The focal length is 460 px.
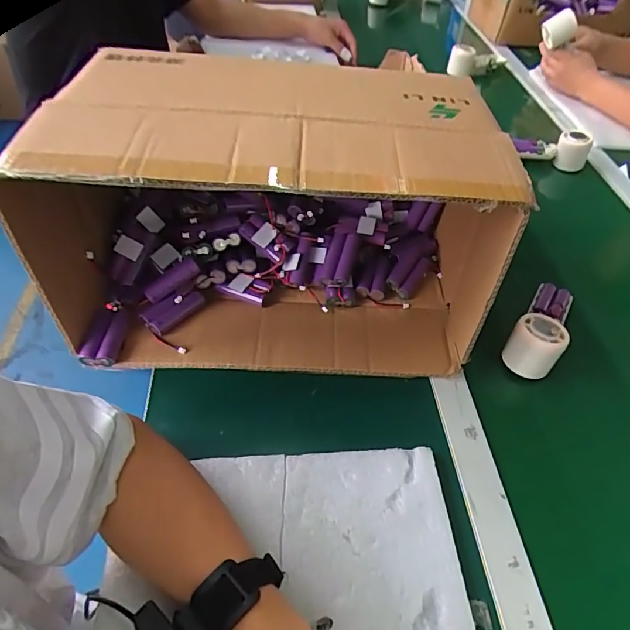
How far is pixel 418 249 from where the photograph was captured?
24.06 inches

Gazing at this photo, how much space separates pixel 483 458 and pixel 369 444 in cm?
11.7

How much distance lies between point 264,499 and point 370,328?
0.803 feet

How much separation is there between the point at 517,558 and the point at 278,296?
36.6 centimetres

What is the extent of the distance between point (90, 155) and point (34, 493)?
23.9 cm

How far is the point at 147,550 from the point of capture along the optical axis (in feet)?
1.090

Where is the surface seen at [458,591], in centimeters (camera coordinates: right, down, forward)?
(11.6, 22.2, 35.1)

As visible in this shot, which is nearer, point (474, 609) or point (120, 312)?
point (474, 609)

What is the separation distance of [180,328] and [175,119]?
22.4 cm

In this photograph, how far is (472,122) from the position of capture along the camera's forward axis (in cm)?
42.5

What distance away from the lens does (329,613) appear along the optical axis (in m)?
0.338

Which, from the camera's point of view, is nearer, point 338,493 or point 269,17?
point 338,493

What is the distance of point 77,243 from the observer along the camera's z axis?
0.467 m

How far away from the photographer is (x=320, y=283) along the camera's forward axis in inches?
22.24

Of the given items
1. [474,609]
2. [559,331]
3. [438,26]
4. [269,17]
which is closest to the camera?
[474,609]

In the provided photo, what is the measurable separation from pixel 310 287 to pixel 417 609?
1.178 ft

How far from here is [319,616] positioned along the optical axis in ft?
1.105

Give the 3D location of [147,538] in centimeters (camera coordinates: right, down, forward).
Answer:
(-12.1, 16.4, 33.4)

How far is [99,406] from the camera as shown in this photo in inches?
13.92

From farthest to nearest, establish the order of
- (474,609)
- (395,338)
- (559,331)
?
(395,338), (559,331), (474,609)

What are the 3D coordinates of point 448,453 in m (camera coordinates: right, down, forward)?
(0.131, 0.135, 0.432)

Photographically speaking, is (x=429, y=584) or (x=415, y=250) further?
(x=415, y=250)

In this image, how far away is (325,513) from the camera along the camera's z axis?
0.387 meters
